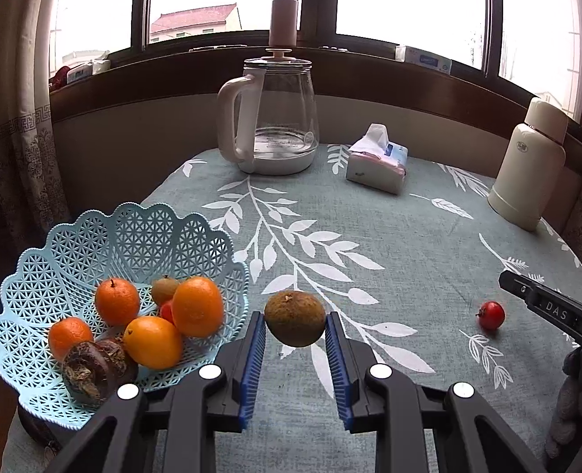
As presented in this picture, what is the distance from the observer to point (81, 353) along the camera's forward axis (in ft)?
0.390

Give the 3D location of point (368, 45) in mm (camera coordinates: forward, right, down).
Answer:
(605, 212, -535)

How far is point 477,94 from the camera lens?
0.518 metres

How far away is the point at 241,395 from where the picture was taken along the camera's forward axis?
0.227 ft

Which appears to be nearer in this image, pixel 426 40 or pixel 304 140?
pixel 304 140

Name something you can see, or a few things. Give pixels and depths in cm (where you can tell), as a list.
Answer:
- cream vacuum flask (527, 165)
- clear glass kettle (280, 111)
- soft tissue pack (378, 165): 40.8 cm
- pale blue lattice plastic basket (73, 250): 20.7 cm

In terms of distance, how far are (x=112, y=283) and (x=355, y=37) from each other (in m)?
0.794

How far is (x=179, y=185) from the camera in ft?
1.229

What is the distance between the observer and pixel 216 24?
610 millimetres

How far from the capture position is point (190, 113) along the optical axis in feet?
2.008

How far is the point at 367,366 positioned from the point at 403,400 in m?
0.020

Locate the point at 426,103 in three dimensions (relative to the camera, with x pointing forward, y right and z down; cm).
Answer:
(55.9, 33.1, -33.3)

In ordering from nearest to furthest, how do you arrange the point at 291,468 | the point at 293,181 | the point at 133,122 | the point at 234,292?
1. the point at 291,468
2. the point at 234,292
3. the point at 293,181
4. the point at 133,122

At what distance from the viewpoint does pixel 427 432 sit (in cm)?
13.0

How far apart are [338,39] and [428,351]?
2.508 ft

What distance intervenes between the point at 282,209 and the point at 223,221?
79 millimetres

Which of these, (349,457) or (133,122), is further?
(133,122)

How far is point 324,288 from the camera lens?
0.827 ft
